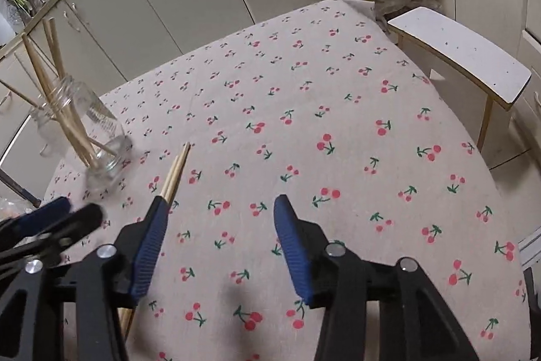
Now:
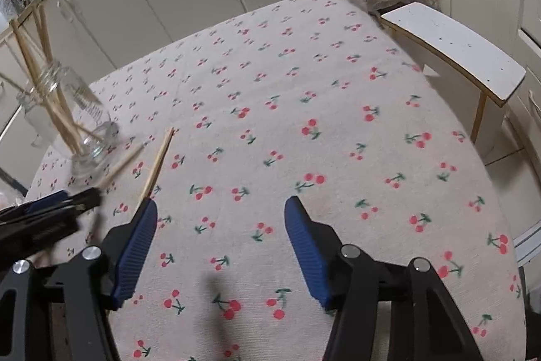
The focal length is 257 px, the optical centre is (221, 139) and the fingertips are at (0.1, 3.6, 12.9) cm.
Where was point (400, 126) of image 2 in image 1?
[412, 140]
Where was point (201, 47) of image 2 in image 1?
[213, 60]
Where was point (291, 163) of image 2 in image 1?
[307, 178]
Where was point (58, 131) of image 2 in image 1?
[71, 145]
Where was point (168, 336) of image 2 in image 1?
[190, 347]
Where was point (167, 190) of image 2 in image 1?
[185, 205]
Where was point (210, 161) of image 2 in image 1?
[228, 176]
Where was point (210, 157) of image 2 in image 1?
[227, 172]
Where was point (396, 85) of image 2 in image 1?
[407, 98]
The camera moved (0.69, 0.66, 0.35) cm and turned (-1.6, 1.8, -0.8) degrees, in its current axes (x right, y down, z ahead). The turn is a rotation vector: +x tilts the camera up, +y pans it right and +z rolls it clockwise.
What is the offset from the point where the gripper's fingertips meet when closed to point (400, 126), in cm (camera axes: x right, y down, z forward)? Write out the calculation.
In image 1: (412, 140)
Lens distortion: too large to triangulate
Depth ~ 14.0 cm
Right of the camera ~ 11.9 cm
Down from the camera ~ -0.9 cm
Offset = (right, down, depth) - fingertips = (11.9, -0.9, 14.0) - (0.1, 3.6, 12.9) = (11.8, -4.5, 1.1) cm
Between the fingers? no
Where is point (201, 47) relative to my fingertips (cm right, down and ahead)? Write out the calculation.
In image 1: (213, 60)
Lens distortion: small
With the camera's turn undone = (213, 60) rotated by (1.6, -1.8, 0.8) degrees = (206, 52)
Disparity in x = 206 - 201 = 5 px, too small to triangulate
Depth ~ 33.8 cm
Right of the camera ~ -2.7 cm
Down from the camera ~ -12.7 cm
Offset = (right, down, depth) - fingertips = (-2.7, -12.7, 33.8) - (0.1, 3.6, 12.9) = (-2.8, -16.3, 20.9) cm
Between the fingers? no
